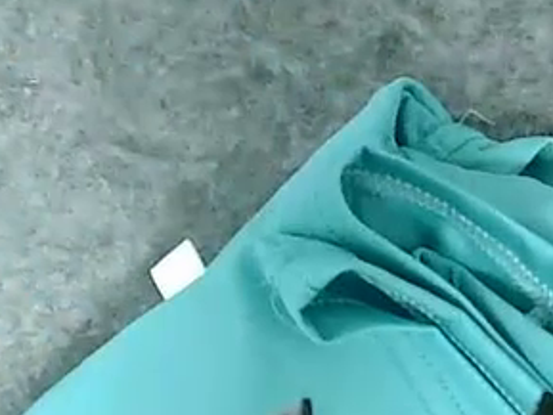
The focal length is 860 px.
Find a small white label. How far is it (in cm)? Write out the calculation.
Position in the image: (182, 266)
Edge pixels: (155, 286), (198, 253)
Apparent span = √((198 − 155)² + (286 − 253)²) = 54 px
Real span ≈ 1.5 cm
Depth = focal length × real span ÷ apparent span = 860 × 1.5 ÷ 54 = 23.9 cm
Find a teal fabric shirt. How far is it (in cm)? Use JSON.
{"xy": [437, 274], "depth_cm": 20.7}
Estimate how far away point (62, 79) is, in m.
0.24
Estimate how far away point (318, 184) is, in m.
0.21
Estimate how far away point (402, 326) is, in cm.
20.8
